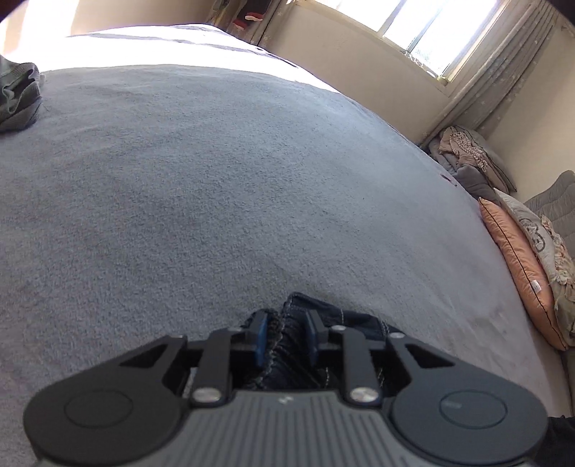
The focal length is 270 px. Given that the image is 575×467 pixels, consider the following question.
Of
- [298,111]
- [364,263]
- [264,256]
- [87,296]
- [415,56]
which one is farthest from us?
[415,56]

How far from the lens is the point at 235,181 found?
10.98 inches

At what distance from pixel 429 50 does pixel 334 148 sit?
2.16 m

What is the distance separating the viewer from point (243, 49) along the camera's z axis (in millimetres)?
849

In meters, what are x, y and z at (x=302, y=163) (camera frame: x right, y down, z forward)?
(0.025, -0.134, 0.384)

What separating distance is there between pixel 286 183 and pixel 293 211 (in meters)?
0.05

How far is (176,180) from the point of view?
0.783 feet

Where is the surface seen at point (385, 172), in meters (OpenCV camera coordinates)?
(0.223, -0.181, 0.557)

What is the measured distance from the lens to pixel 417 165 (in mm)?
824

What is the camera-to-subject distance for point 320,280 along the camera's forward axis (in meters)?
0.25

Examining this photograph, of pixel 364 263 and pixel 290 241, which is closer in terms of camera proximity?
pixel 290 241

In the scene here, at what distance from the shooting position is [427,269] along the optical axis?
370 mm

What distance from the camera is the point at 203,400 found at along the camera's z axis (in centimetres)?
5.8

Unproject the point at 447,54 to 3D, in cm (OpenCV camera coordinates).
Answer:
(137.4, -169.8, 150.3)

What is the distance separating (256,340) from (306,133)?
1.523ft

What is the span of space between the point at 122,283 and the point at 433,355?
0.18 meters

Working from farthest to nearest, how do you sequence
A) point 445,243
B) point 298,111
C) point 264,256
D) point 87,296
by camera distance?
point 298,111 > point 445,243 > point 264,256 > point 87,296

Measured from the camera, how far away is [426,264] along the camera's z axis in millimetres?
377

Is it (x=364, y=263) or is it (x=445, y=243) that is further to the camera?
(x=445, y=243)

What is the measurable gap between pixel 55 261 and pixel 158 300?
0.275 ft

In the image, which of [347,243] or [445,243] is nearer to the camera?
[347,243]

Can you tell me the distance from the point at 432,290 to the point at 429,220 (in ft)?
0.77

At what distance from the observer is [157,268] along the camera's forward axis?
6.97 inches
